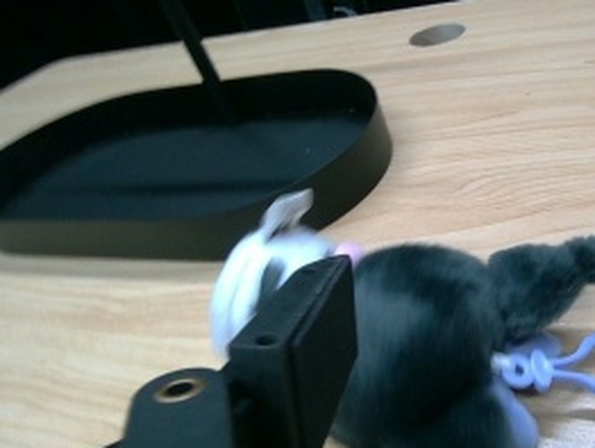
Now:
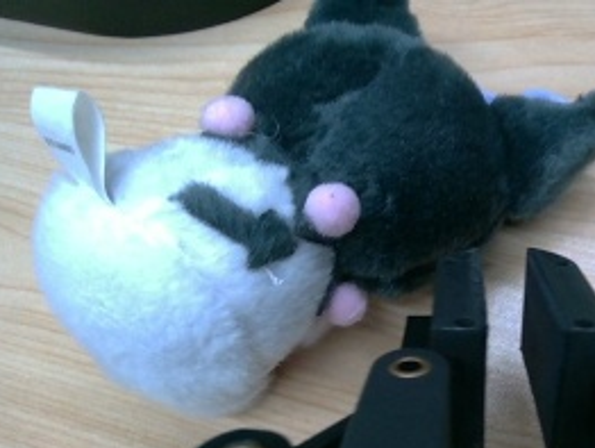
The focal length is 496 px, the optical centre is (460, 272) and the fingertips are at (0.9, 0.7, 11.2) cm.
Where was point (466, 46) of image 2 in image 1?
[488, 228]
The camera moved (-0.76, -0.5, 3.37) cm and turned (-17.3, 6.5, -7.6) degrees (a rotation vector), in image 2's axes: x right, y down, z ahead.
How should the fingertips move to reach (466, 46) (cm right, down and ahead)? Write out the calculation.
Match in image 1: (488, 228)
Lens distortion: small
Without the rotation = (488, 228) rotated by (17.3, -6.5, 7.6) degrees = (448, 69)
Shift in y = 69 - 46 = 23 px
Pixels from centre = 69 - 272 = -203 px
Depth = (focal length * move down - pixels from centre * move ahead) / shift = (496 * (-0.5) - (-203) * 3.37) / 23 = (-248 - (-684.11)) / 23 = 436.11 / 23 = 19.0 cm
Right of the camera = (x - centre x) * depth / focal length = (466 - 460) * 19.0 / 496 = 0.2 cm
Down from the camera = (y - centre y) * depth / focal length = (46 - 272) * 19.0 / 496 = -8.7 cm
From the fingertips = (right, down, depth) - fingertips = (0.2, -8.7, 19.0) - (0.9, 0.7, 11.2) = (-0.7, -9.4, 7.8) cm
If I closed now, would that point be between the fingertips? no
